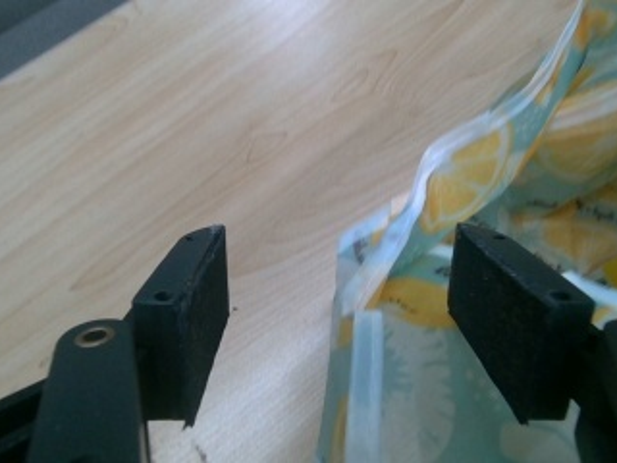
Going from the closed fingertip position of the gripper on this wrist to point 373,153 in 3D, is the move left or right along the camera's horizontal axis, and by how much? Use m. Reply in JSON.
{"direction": "right", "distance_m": 0.033}

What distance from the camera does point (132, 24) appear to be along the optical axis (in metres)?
0.315

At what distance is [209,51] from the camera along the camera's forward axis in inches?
11.73

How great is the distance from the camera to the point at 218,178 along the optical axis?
0.836 feet

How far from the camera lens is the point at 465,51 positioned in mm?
283

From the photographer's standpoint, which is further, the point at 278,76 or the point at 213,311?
the point at 278,76

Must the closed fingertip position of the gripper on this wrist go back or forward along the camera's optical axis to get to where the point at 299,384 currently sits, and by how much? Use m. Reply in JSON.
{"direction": "forward", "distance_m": 0.093}

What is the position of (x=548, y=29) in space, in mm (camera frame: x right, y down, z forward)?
(163, -137, 287)

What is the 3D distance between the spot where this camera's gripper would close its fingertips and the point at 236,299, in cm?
12.4

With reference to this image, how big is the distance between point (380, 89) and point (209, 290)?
0.225m

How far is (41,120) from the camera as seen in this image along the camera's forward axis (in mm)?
282

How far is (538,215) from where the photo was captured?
0.226 metres

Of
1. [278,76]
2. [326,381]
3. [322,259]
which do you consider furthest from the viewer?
[278,76]

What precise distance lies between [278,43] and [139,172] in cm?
13.4

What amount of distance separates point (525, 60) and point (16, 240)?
342mm

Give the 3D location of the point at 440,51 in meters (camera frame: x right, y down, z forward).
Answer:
(0.089, -0.122, 0.285)

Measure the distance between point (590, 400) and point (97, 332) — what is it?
8.0 cm

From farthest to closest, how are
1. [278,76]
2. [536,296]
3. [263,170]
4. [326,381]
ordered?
[278,76], [263,170], [326,381], [536,296]

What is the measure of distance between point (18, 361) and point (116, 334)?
0.202m

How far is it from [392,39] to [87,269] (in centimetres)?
24.9

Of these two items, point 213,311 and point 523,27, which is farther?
point 523,27

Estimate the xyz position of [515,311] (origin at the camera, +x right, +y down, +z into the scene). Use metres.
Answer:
(0.039, 0.015, 0.079)

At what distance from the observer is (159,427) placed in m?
0.200

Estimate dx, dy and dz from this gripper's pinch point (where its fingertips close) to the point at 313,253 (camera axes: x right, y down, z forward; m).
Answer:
(-0.004, 0.006, 0.119)

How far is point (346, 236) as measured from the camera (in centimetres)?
23.2

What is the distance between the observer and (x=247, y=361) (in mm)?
211

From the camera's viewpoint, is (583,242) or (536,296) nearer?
(536,296)
